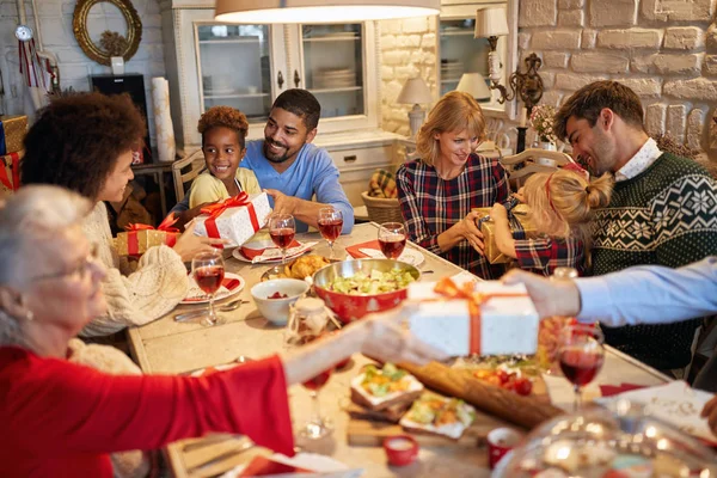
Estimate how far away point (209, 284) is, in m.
1.719
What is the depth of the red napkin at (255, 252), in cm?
229.9
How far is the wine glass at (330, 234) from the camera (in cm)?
214.6
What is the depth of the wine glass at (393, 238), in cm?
199.4
